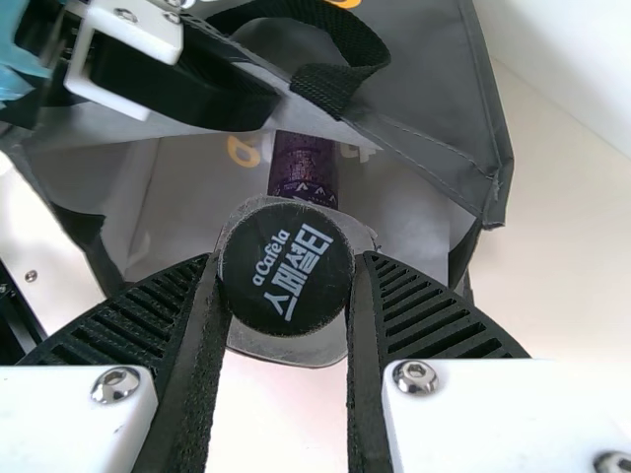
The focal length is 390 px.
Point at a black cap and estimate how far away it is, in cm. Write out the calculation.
Position in the image: (288, 265)
Opposite edges: (272, 204), (303, 334)
Size in pixels = √((303 - 272)² + (334 - 204)²) = 134 px
True size ≈ 3.8 cm
Distance = focal length · true size / size in pixels = 390 · 3.8 / 134 = 11.1 cm
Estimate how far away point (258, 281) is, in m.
0.11
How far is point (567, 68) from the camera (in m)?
0.39
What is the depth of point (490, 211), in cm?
16.0
